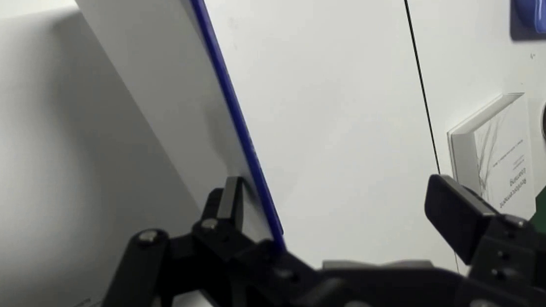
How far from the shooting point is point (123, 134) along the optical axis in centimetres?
26.8

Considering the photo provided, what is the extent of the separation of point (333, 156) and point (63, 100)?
27.4cm

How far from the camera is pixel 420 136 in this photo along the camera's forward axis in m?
0.488

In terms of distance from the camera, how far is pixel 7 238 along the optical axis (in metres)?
0.233

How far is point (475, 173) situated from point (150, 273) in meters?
0.558

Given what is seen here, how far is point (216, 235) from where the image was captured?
10.9 cm

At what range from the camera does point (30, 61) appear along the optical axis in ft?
0.756

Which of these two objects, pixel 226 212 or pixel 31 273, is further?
pixel 31 273

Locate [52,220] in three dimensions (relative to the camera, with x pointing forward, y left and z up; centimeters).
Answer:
(24.6, 16.2, -4.9)

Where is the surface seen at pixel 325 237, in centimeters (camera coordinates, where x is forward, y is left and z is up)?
(40.2, -6.2, -9.9)

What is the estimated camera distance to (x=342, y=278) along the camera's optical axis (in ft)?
0.288

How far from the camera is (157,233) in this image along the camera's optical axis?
0.109 metres

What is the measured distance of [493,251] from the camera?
0.096 metres

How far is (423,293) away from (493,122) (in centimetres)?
56.0

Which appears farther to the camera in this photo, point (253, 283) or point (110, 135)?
point (110, 135)

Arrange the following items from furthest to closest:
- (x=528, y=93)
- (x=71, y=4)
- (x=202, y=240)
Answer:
(x=528, y=93) → (x=71, y=4) → (x=202, y=240)

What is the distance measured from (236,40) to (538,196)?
77.2cm

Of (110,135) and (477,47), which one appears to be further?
(477,47)

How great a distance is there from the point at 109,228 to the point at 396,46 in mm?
394

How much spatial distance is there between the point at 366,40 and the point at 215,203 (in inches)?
13.62

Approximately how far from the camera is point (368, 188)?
436mm

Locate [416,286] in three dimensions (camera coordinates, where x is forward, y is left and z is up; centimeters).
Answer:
(8.5, -3.6, -3.3)

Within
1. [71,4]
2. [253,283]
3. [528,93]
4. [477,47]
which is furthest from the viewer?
[528,93]
